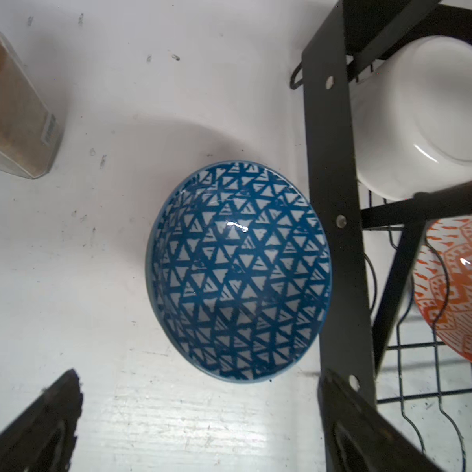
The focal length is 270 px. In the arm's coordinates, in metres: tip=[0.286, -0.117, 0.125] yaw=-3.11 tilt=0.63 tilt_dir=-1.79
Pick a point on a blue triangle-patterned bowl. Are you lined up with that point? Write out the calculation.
Blue triangle-patterned bowl: pixel (238, 270)
Spot straight below the gripper: (180, 350)
Offset right in the picture ≈ 0.052 m
Offset up in the picture ≈ 0.038 m
Picture right, in the arm's axes = (cos(yaw), sin(yaw)) = (cos(-3.11), sin(-3.11)) = (-1.000, -0.032)
Picture up, in the arm's axes = (-sin(yaw), cos(yaw)) = (0.032, -1.000)
Move = offset right × picture right + offset up × picture up = 0.052 × (-1.000, -0.032) + 0.038 × (0.032, -1.000) = (-0.051, -0.040) m
Goal = tip + move = (0.286, -0.117) + (-0.051, -0.040) = (0.235, -0.157) m
Length of the move = √((-0.051)² + (-0.040)²) = 0.065 m
Lined up (within 0.02 m)? 0.065 ≥ 0.02, so no
